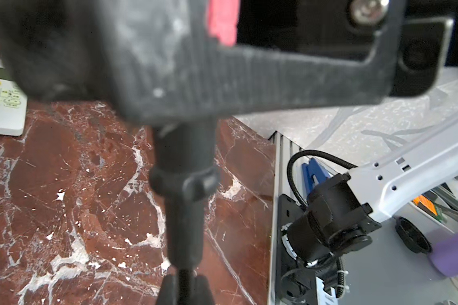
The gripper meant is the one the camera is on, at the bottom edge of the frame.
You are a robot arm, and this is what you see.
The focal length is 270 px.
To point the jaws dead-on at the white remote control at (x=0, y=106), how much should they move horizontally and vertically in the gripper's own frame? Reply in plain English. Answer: You'd move 24.8 centimeters left and 4.1 centimeters down.
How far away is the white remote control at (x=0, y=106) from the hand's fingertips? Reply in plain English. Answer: I estimate 37.9 centimeters.
